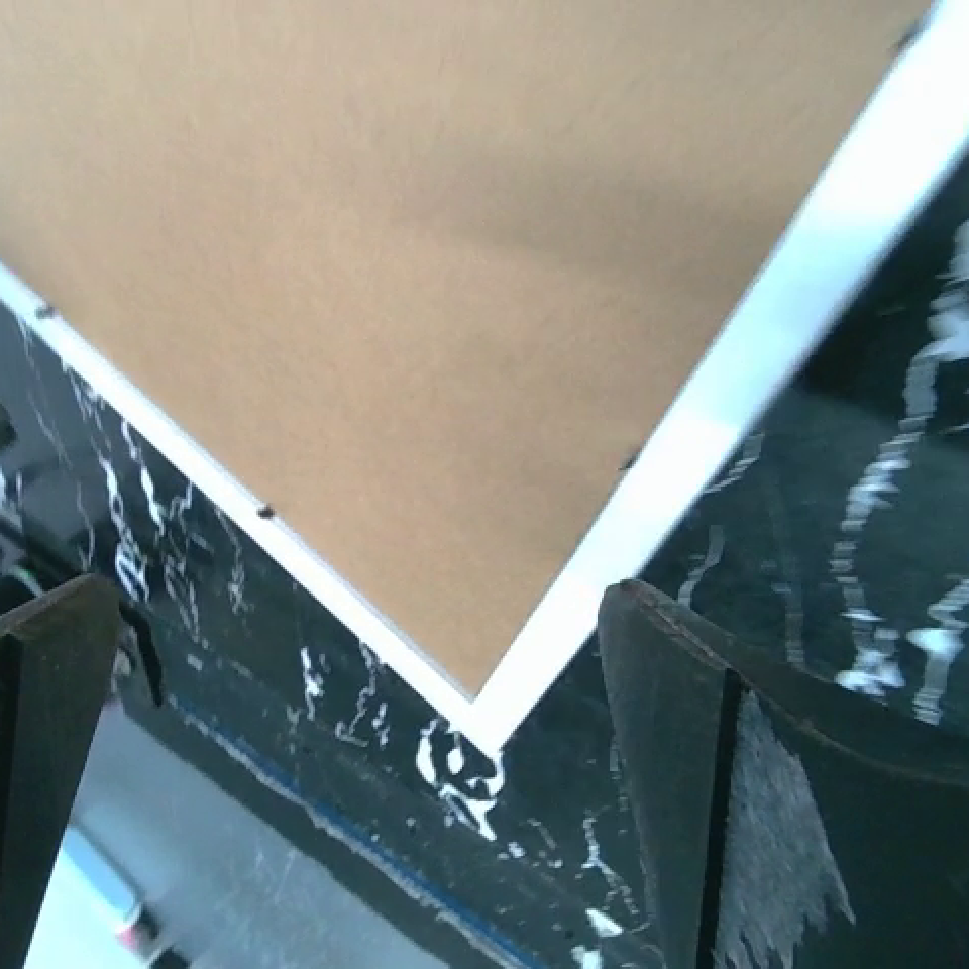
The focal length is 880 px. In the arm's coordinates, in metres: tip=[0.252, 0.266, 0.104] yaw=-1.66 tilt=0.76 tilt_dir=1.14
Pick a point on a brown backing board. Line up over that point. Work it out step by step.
Brown backing board: at (394, 221)
Going straight down, the gripper lands at: (611, 402)
Error right in the picture: about -0.065 m
Error up in the picture: about 0.027 m
Picture right, in the arm's axes = (cos(yaw), sin(yaw)) = (cos(-1.66), sin(-1.66)) = (-0.089, -0.996)
Picture up, in the arm's axes = (-sin(yaw), cos(yaw)) = (0.996, -0.089)
Move = error right * picture right + error up * picture up = -0.065 * (-0.089, -0.996) + 0.027 * (0.996, -0.089) = (0.033, 0.062) m
Goal = tip + move = (0.252, 0.266) + (0.033, 0.062) = (0.285, 0.328) m
Distance to move = sqrt(0.033^2 + 0.062^2) = 0.070 m
Lined up before the move (within 0.02 m)? 0.070 >= 0.02, so no
